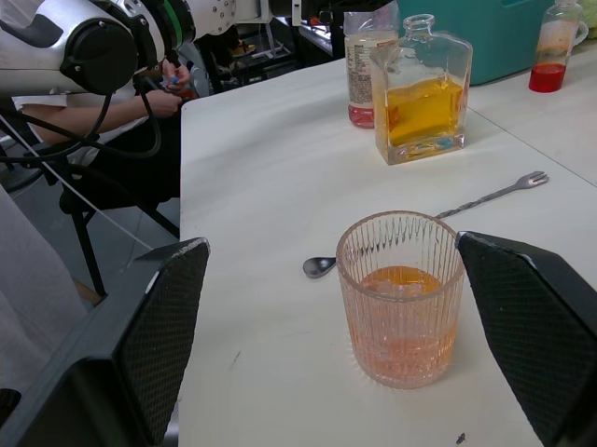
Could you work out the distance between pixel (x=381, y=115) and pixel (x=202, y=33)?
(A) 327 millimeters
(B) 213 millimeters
B
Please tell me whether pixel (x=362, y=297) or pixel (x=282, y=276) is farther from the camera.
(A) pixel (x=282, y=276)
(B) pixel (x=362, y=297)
A
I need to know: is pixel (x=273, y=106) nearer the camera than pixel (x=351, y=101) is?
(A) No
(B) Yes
A
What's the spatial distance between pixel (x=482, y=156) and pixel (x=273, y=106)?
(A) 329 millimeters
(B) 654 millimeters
A
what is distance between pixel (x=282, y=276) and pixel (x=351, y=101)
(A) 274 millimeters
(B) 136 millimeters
A
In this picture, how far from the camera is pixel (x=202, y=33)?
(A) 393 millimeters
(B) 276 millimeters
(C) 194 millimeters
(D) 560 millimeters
A
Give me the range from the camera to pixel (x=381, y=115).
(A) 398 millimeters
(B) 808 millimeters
A
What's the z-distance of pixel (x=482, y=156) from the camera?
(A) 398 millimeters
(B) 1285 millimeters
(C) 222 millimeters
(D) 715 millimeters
A
